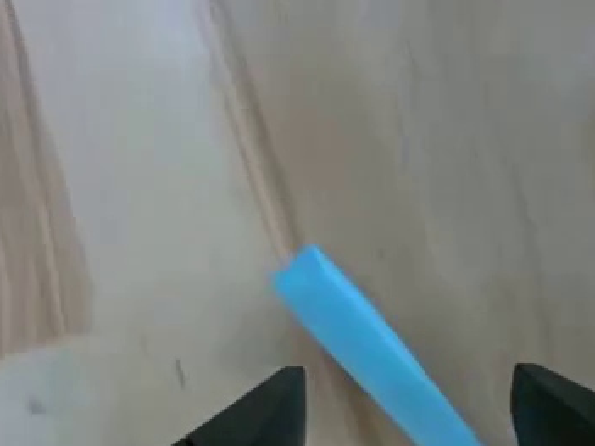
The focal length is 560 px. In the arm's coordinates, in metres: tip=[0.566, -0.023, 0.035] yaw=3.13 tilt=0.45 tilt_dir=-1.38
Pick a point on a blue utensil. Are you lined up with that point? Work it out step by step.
Blue utensil: pixel (397, 390)
Going straight down, the gripper lands at: (421, 386)
Gap right in the image ≈ -0.006 m
Gap up in the image ≈ -0.001 m
Image right, in the arm's axes = (cos(yaw), sin(yaw)) = (cos(3.13), sin(3.13)) = (-1.000, 0.012)
Image up, in the arm's axes = (-sin(yaw), cos(yaw)) = (-0.012, -1.000)
Move = gap right × image right + gap up × image up = -0.006 × (-1.000, 0.012) + (-0.001) × (-0.012, -1.000) = (0.006, 0.001) m
New position = tip + move = (0.566, -0.023) + (0.006, 0.001) = (0.572, -0.022) m
Length of the move = √(0.006² + 0.001²) = 0.006 m
Lined up (within 0.02 m)? 0.006 < 0.02, so yes
